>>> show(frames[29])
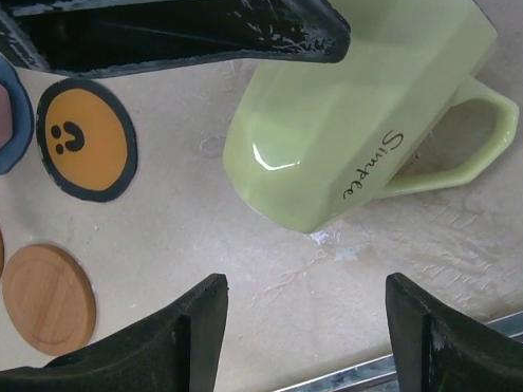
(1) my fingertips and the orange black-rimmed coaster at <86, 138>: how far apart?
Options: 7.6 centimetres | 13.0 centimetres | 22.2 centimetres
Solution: 22.2 centimetres
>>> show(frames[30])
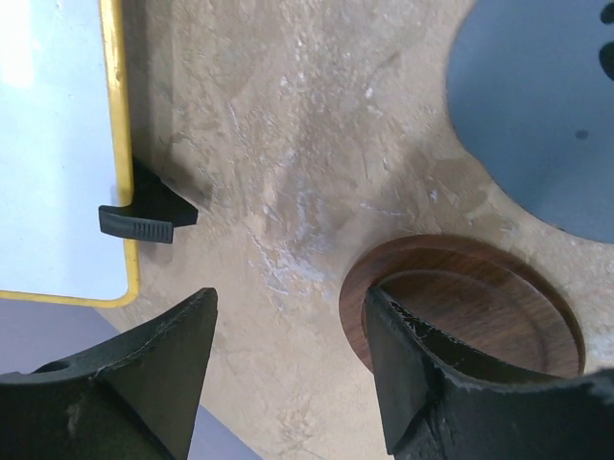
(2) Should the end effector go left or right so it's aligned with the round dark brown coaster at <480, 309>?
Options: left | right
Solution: right
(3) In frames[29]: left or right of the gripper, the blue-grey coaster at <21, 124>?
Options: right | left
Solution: left
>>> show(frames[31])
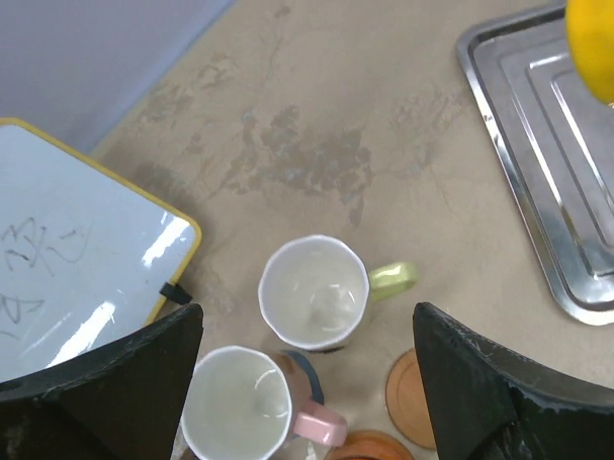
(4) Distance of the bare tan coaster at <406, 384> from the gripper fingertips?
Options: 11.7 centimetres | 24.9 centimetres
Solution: 24.9 centimetres
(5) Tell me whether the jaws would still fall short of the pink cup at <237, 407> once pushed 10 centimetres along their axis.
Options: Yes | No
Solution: No
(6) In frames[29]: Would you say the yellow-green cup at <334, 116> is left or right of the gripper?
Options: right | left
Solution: right
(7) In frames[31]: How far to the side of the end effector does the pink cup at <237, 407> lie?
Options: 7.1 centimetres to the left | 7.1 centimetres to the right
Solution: 7.1 centimetres to the left
